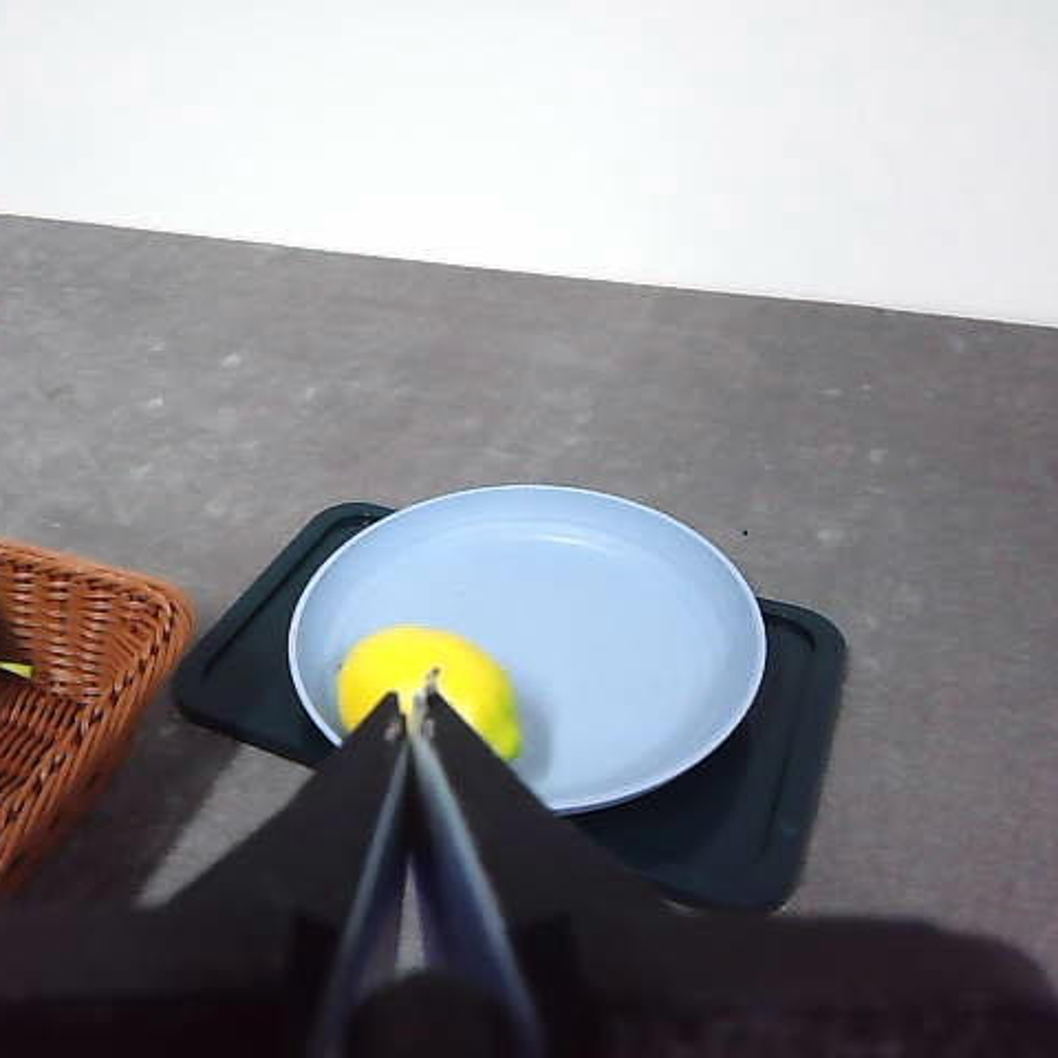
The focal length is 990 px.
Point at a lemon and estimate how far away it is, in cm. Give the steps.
Position in the image: (461, 673)
Edge pixels: (337, 672), (513, 700)
Apparent span = √((513 - 337)² + (700 - 672)²) = 178 px
Actual span ≈ 7.2 cm
Distance from the camera = focal length · actual span / apparent span = 990 · 7.2 / 178 = 40.0 cm
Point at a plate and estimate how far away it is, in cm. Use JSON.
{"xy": [616, 607], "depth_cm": 45.5}
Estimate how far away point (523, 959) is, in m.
0.07
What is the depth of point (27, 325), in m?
0.79
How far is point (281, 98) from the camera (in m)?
0.81
